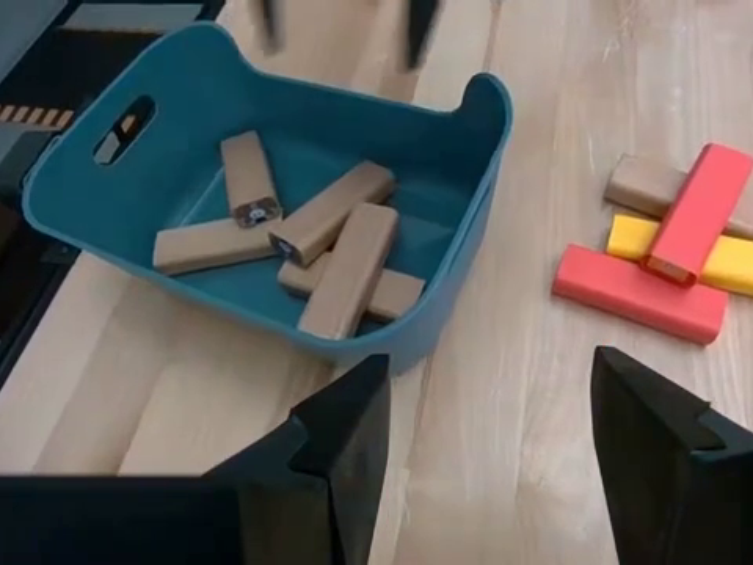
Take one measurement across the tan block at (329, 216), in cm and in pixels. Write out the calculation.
Real span ≈ 7.5 cm
Opposite edges: (282, 252), (390, 171)
Span in the image = √((390 − 282)² + (252 − 171)²) = 135 px
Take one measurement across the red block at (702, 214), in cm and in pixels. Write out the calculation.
Real span ≈ 2.3 cm
Opposite edges: (677, 201), (724, 225)
Span in the image = √((724 − 677)² + (225 − 201)²) = 53 px
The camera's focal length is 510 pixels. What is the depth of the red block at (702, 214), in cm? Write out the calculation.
Depth = focal length × real span / span in the image = 510 × 2.3 / 53 = 22.1 cm
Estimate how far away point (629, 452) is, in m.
0.082
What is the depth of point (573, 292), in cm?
24.4
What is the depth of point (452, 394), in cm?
23.8
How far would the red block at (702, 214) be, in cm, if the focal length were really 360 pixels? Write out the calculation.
Depth = focal length × real span / span in the image = 360 × 2.3 / 53 = 15.6 cm
